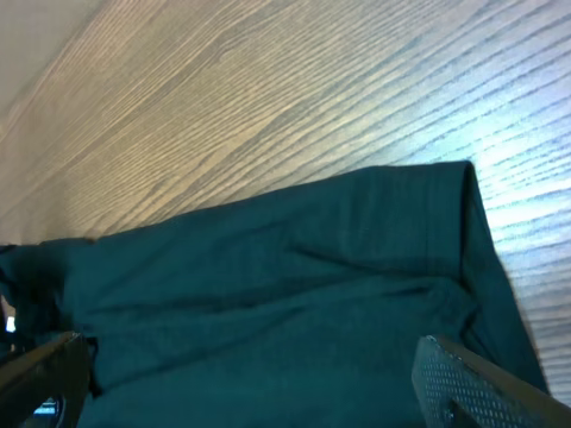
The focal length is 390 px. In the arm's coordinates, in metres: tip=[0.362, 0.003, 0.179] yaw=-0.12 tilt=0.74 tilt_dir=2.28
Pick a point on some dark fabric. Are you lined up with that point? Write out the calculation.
Dark fabric: at (256, 304)
Spot straight below the gripper: (412, 279)
Offset right in the picture: about -0.125 m
Offset up in the picture: about -0.031 m
Picture right, in the arm's axes = (cos(yaw), sin(yaw)) = (cos(-0.12), sin(-0.12)) = (0.993, -0.120)
Picture up, in the arm's axes = (-sin(yaw), cos(yaw)) = (0.120, 0.993)
Move = offset right * picture right + offset up * picture up = -0.125 * (0.993, -0.120) + (-0.031) * (0.120, 0.993) = (-0.128, -0.016) m
Target = tip + move = (0.362, 0.003) + (-0.128, -0.016) = (0.234, -0.013) m
Length of the move = sqrt((-0.128)^2 + (-0.016)^2) = 0.129 m
Lined up (within 0.02 m)? 0.129 >= 0.02, so no
